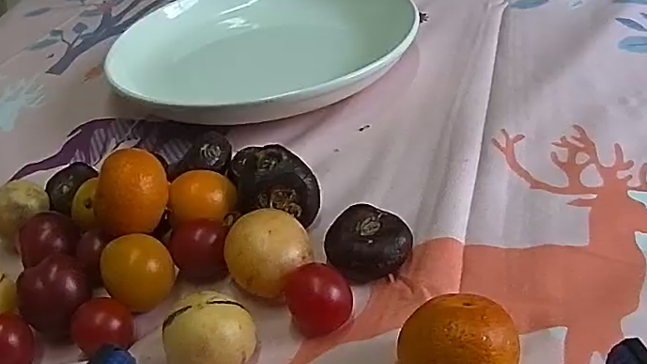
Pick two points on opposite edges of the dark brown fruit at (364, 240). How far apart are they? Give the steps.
True size ≈ 3.9 cm
Edge pixels: (338, 217), (398, 269)
Size in pixels = √((398 − 338)² + (269 − 217)²) = 79 px
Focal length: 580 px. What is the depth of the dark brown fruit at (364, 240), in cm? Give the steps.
Depth = focal length × true size / size in pixels = 580 × 3.9 / 79 = 28.6 cm
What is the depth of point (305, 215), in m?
0.301
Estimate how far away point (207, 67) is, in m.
0.463
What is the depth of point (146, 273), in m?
0.255
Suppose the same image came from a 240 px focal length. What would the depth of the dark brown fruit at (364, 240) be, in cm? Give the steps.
Depth = focal length × true size / size in pixels = 240 × 3.9 / 79 = 11.8 cm
